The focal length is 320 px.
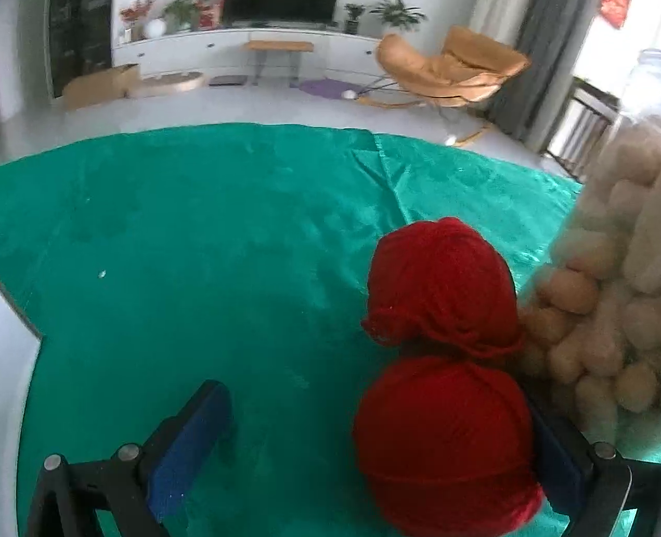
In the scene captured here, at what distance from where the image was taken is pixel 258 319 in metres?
0.124

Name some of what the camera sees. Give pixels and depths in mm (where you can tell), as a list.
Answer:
- green tablecloth (177, 223): 156 mm
- clear jar (656, 297)

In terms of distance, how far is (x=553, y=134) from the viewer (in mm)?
1654

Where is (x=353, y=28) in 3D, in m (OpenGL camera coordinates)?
(0.117, 1.783, -1.891)

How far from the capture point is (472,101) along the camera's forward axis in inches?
52.28

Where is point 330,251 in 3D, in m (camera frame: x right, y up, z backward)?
(0.000, 0.008, -0.155)

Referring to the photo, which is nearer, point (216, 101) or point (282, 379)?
point (282, 379)

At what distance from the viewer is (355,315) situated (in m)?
0.131

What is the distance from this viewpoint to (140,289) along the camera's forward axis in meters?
0.125

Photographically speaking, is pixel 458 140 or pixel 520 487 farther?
pixel 458 140

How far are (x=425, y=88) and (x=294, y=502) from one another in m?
1.596

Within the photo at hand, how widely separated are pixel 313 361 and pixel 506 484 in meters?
0.078

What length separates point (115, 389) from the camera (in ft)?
0.309

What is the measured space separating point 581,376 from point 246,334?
11.7 cm

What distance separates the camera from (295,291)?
0.446ft

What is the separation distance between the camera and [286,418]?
0.099 m

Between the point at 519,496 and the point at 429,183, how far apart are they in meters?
0.201

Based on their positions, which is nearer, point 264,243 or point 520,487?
point 520,487
